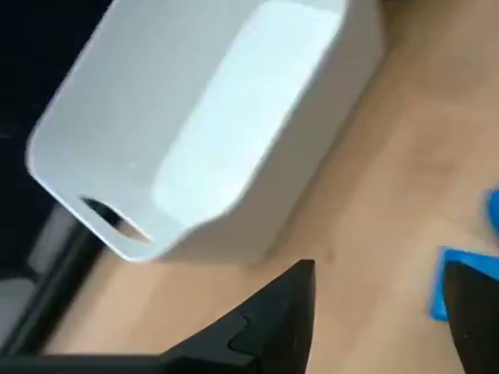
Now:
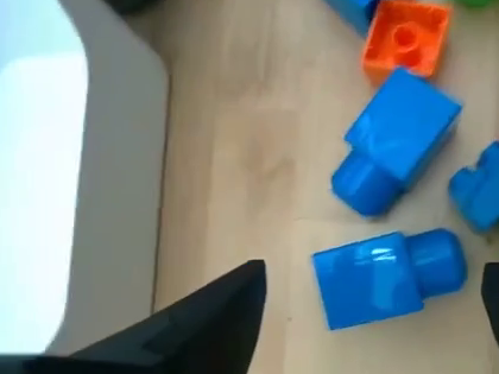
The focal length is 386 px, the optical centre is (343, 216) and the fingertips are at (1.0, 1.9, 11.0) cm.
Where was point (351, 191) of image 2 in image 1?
out of view
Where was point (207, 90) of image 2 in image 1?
[411, 78]
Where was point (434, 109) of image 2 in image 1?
out of view
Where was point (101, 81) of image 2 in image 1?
[343, 45]
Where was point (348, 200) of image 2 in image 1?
[495, 217]
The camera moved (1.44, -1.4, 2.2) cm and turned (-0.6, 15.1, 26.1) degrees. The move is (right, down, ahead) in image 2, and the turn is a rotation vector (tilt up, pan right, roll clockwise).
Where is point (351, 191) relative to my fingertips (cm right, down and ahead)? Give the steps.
In image 1: out of view, so can't triangulate
Depth by eye ≈ 16.2 cm
Right of the camera = (x − centre x) × depth ÷ focal length = (351 − 343) × 16.2 ÷ 386 = 0.3 cm
Down from the camera = (y − centre y) × depth ÷ focal length = (191 − 216) × 16.2 ÷ 386 = -1.0 cm
From the fingertips = (right, down, depth) − fingertips = (0.3, -1.0, 16.2) − (1.0, 1.9, 11.0) = (-0.7, -2.9, 5.2) cm
Between the fingers? no
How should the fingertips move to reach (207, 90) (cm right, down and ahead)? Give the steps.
In image 1: (411, 78)
Lens distortion: small
Without the rotation = (411, 78) rotated by (0.6, -15.1, -26.1) degrees = (243, 79)
Parallax in x = 243 − 207 = 36 px
Pixels from centre = 243 − 343 = -100 px
Depth = (focal length × move right − pixels from centre × move ahead) ÷ parallax = (386 × 1.44 − (-100) × 2.2) ÷ 36 = (555.84 − (-220)) ÷ 36 = 775.84 ÷ 36 = 21.6 cm
Right of the camera = (x − centre x) × depth ÷ focal length = (207 − 343) × 21.6 ÷ 386 = -7.6 cm
Down from the camera = (y − centre y) × depth ÷ focal length = (90 − 216) × 21.6 ÷ 386 = -7.1 cm
From the fingertips = (right, down, depth) − fingertips = (-7.6, -7.1, 21.6) − (1.0, 1.9, 11.0) = (-8.6, -9.0, 10.6) cm
Between the fingers? no
